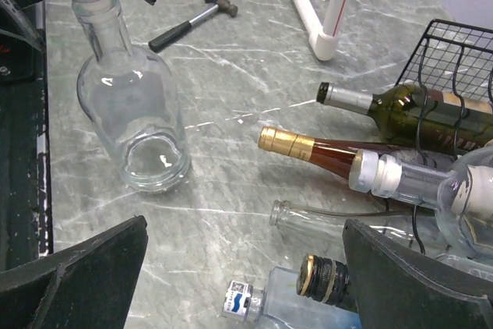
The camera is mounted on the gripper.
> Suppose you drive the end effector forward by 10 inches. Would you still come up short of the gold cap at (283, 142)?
No.
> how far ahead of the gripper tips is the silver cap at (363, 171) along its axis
4 inches.
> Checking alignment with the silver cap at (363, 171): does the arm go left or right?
Right.
